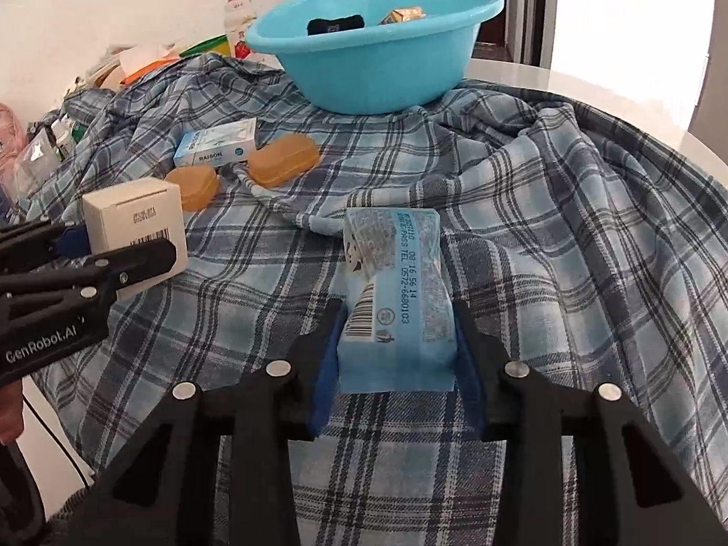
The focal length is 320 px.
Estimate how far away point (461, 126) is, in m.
0.288
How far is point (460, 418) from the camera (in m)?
0.122
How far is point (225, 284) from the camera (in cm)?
16.6
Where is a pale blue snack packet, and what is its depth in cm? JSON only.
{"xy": [399, 333], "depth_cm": 9.9}
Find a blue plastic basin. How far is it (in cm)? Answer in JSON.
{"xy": [378, 68], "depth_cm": 27.4}
